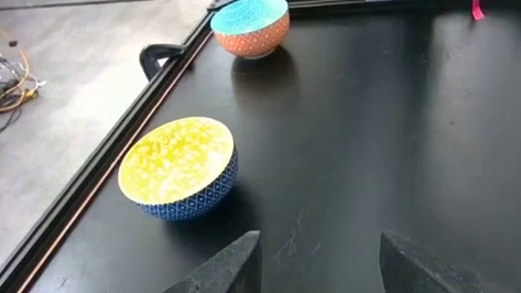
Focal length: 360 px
Query: Tell me the width of the orange-yellow bowl in the real world. [cm] Return JSON.
Result: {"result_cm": 11.6}
Query: Estimate the distance between the camera and the orange-yellow bowl. [cm] Return JSON.
Result: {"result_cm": 40.9}
